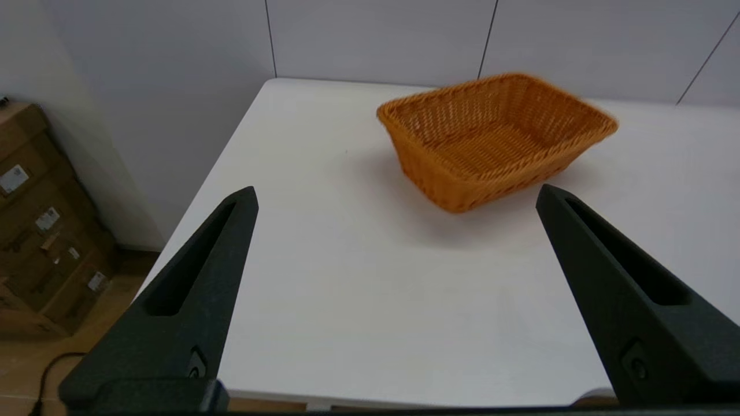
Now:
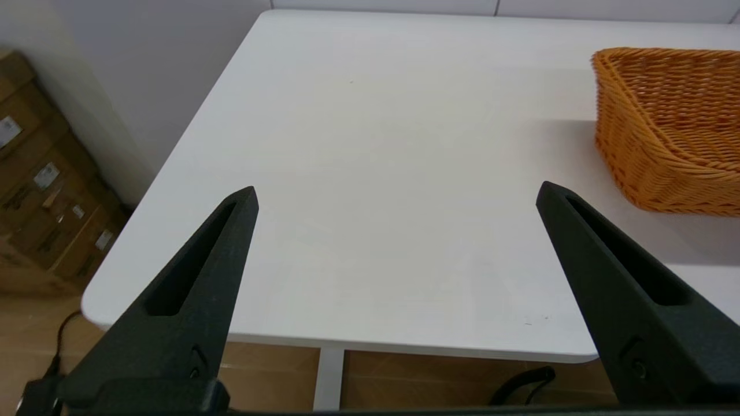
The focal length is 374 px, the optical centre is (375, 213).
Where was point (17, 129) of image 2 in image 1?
[26, 176]
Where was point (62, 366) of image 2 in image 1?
[44, 411]
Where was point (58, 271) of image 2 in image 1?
[49, 313]
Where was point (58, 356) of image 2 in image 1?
[40, 401]
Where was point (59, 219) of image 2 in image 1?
[55, 261]
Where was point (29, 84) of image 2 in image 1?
[42, 134]
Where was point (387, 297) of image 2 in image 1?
[372, 357]
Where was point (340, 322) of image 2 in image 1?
[331, 380]
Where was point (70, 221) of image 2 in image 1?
[65, 263]
